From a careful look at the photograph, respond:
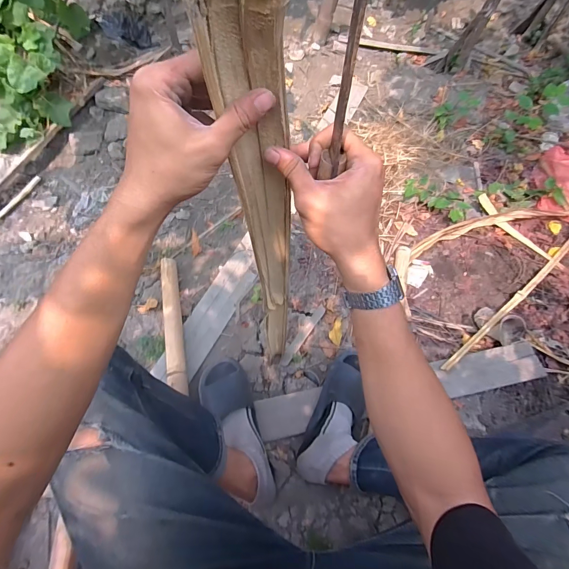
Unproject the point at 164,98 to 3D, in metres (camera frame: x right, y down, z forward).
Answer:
(-0.082, -0.130, 0.223)

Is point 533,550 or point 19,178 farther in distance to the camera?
point 19,178

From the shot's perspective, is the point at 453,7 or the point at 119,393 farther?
the point at 453,7

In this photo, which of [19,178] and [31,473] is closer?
[31,473]

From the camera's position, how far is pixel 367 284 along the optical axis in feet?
0.971

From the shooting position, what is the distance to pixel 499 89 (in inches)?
54.88

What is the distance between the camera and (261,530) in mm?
504

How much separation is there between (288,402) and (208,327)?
306 millimetres

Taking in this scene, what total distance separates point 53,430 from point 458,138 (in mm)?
1522

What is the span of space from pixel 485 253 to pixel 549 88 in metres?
0.723

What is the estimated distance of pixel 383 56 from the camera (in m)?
1.444

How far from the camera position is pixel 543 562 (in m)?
0.445

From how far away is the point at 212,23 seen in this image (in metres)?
0.194

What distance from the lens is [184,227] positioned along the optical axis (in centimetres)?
113.9

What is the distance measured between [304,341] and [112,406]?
580mm

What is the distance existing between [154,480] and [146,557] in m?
0.078

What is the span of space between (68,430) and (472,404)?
89.1 cm

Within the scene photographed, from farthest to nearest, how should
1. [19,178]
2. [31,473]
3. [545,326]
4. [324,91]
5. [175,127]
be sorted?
[324,91] → [19,178] → [545,326] → [31,473] → [175,127]

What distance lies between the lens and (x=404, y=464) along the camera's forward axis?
338 mm

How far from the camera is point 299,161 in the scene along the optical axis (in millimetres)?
292

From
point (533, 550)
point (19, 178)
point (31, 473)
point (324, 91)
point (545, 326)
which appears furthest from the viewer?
point (324, 91)

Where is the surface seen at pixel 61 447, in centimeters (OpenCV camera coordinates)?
(-17.5, 12.6, 29.0)

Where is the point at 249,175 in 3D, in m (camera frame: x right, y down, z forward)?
(-0.034, -0.112, 0.329)
